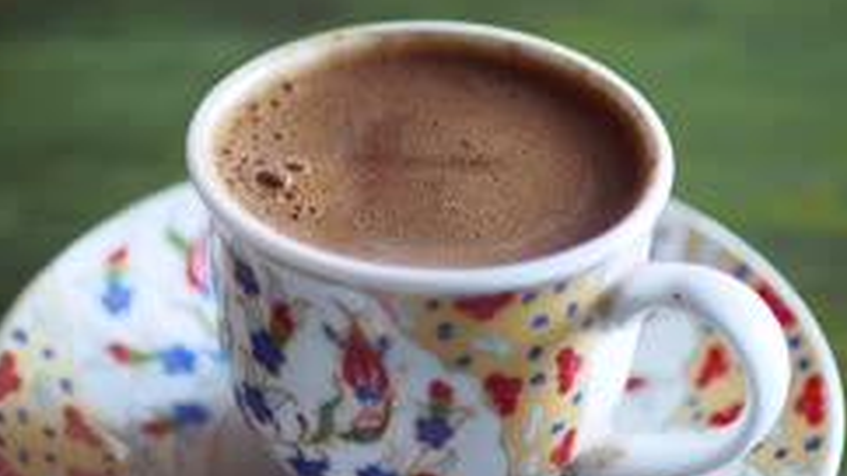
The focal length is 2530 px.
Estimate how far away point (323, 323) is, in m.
0.319
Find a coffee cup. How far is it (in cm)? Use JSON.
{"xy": [453, 274], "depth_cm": 31.0}
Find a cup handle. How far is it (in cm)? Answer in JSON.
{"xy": [750, 351], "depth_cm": 31.5}
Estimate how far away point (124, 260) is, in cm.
38.0
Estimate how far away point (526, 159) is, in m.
0.343
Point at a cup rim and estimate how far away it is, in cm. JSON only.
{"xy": [421, 274], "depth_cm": 31.0}
